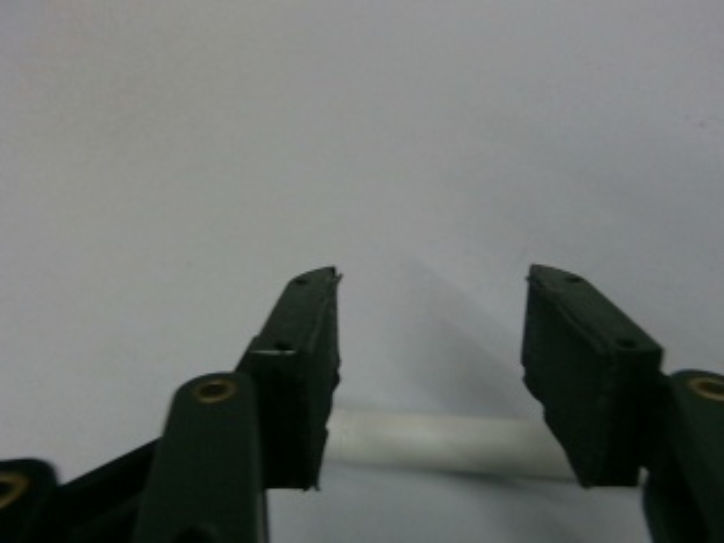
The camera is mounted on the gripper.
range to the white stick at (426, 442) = 5.0 inches
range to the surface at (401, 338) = 5.5 inches
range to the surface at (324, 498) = 4.9 inches
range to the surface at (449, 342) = 5.4 inches
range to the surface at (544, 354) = 3.4 inches
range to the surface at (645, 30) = 7.3 inches
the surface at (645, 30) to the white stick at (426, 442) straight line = 7.0 inches
